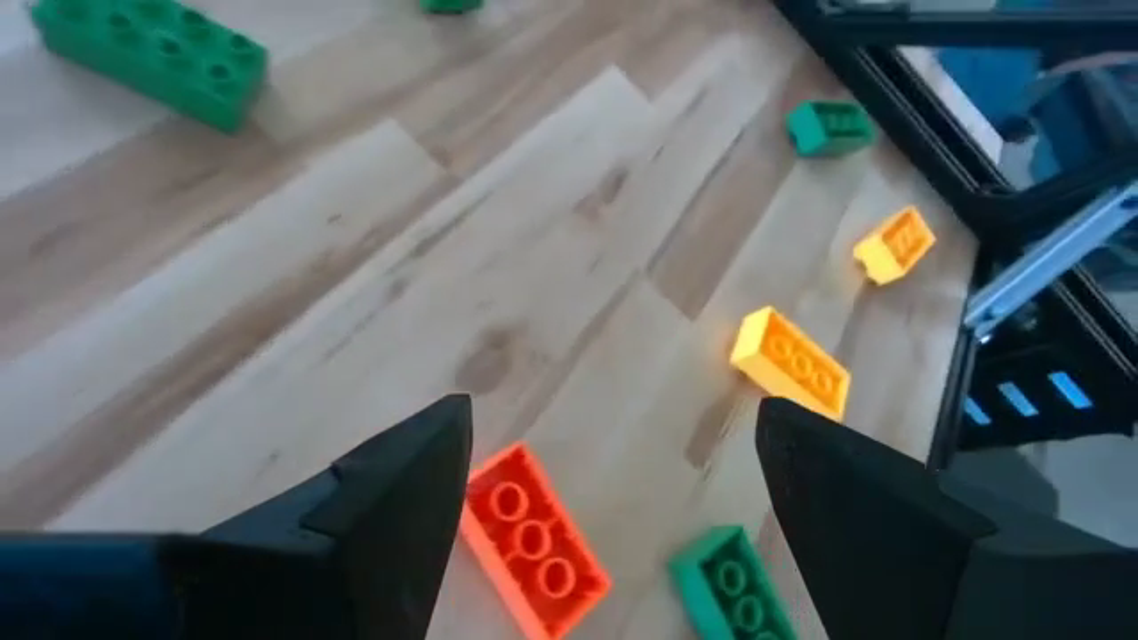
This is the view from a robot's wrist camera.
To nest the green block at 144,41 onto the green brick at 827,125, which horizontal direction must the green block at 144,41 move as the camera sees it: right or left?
Right.

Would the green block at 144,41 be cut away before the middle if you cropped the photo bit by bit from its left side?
Yes.

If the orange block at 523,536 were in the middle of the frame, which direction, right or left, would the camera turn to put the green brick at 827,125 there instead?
Right.

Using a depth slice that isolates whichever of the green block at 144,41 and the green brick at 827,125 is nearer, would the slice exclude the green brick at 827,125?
Yes.

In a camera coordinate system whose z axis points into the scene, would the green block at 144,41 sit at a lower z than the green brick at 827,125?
Yes.

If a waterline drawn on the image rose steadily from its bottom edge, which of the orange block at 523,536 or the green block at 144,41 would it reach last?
The green block.

